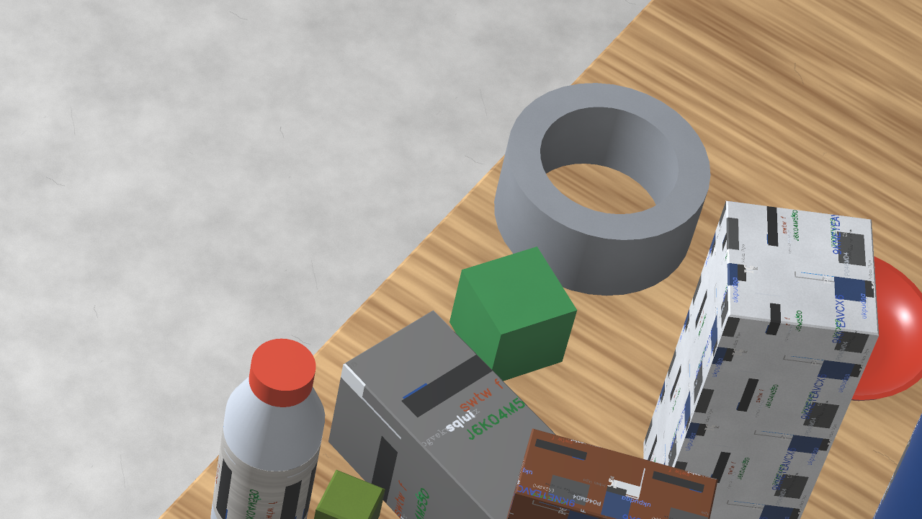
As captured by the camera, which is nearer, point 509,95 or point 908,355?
point 908,355

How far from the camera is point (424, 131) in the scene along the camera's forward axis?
8.814 ft

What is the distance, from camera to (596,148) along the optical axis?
158.6 centimetres

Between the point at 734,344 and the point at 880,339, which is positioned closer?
the point at 734,344

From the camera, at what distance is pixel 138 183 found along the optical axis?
8.517ft

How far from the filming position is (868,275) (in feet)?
4.300

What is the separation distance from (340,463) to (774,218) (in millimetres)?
269

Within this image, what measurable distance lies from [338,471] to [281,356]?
11.2 cm

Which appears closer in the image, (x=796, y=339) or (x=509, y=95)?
(x=796, y=339)

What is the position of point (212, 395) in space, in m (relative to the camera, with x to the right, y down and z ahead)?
(-0.215, 0.117, 2.460)

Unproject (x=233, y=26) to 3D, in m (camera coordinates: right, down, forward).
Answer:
(-0.219, -0.224, 2.735)

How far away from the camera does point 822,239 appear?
1.320 m

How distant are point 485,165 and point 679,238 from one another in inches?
45.32

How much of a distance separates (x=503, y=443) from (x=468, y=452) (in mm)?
19

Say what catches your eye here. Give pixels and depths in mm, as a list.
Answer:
- block (513,313): 1464 mm

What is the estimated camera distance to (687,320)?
1.392m

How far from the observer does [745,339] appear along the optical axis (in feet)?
4.255

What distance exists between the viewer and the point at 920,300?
5.061ft
